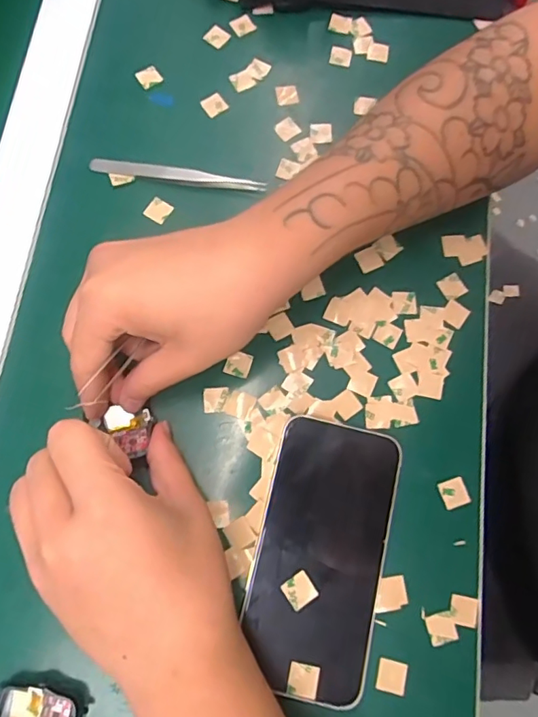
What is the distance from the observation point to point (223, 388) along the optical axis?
1.044ft

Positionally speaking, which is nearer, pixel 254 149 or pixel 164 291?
pixel 164 291

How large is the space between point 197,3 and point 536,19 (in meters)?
0.241

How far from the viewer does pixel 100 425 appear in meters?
0.303

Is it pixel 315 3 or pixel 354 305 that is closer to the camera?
pixel 354 305

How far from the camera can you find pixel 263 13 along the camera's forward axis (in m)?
0.394

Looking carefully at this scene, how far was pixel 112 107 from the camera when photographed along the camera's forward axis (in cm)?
36.8

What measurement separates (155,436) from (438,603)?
186mm

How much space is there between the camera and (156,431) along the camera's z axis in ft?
0.974

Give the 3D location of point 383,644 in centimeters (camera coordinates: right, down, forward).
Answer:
(6.3, 15.8, 28.8)

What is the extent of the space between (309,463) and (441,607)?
0.358 ft

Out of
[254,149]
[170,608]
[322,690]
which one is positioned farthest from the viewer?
[254,149]

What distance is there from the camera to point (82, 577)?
0.217 m

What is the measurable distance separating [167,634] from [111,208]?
0.260 m

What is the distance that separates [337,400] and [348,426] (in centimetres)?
1.7

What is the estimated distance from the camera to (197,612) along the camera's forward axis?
23.1cm

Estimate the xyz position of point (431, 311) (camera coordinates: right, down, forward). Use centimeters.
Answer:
(10.5, -3.0, 33.8)

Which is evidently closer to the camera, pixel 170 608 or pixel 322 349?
pixel 170 608

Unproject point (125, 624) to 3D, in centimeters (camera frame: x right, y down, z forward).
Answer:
(-6.2, 11.4, 22.3)

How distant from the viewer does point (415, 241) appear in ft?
1.149

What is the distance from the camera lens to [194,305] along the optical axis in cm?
24.8

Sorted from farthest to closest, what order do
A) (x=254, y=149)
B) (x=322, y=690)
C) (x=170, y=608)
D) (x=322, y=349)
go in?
1. (x=254, y=149)
2. (x=322, y=349)
3. (x=322, y=690)
4. (x=170, y=608)

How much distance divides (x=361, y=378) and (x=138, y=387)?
5.31 inches
